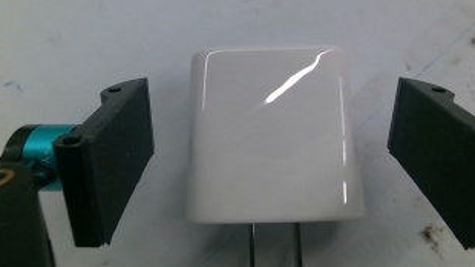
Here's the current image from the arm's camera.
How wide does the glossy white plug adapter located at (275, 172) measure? about 0.043 m
